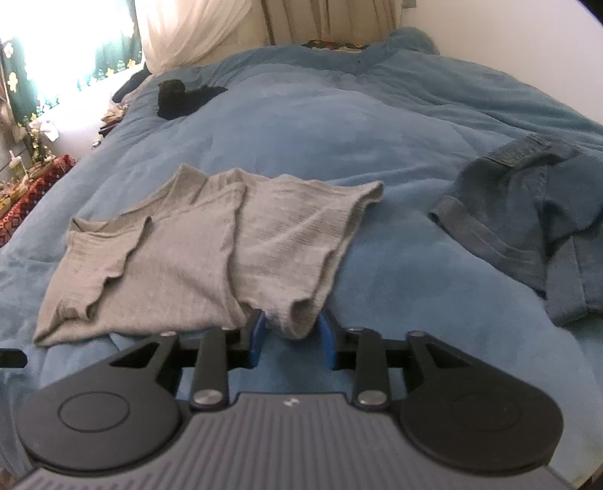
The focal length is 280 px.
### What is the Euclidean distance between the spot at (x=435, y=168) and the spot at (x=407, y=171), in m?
Just about 0.051m.

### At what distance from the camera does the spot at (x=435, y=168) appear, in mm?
Depth: 324mm.

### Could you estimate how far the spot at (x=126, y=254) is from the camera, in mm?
Roughly 323mm.

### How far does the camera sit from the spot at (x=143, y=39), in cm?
About 142.3cm from the camera.

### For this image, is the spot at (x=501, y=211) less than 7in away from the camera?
No.

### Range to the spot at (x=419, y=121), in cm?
44.3cm, roughly.

